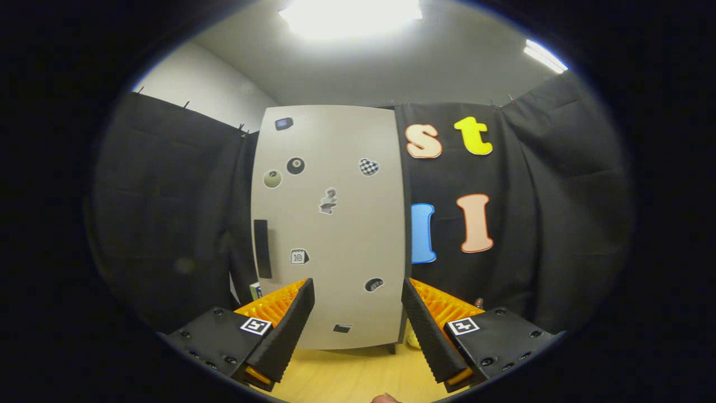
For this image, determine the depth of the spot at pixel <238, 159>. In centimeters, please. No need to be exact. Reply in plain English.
From the lens, the spot at pixel <238, 159> is about 90 cm away.
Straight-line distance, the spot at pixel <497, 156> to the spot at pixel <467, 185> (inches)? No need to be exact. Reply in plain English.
The distance separating the spot at pixel <497, 156> and the spot at pixel <467, 185> is roughly 9 in.
